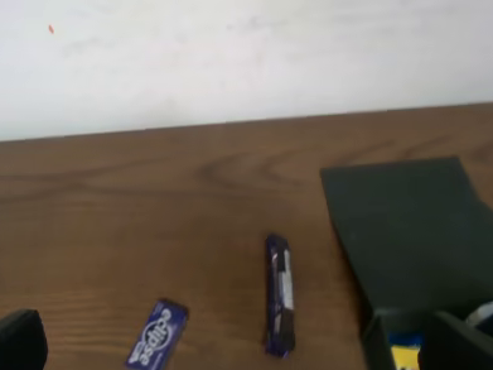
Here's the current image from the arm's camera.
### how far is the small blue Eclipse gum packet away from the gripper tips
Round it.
Looks like 38 centimetres.

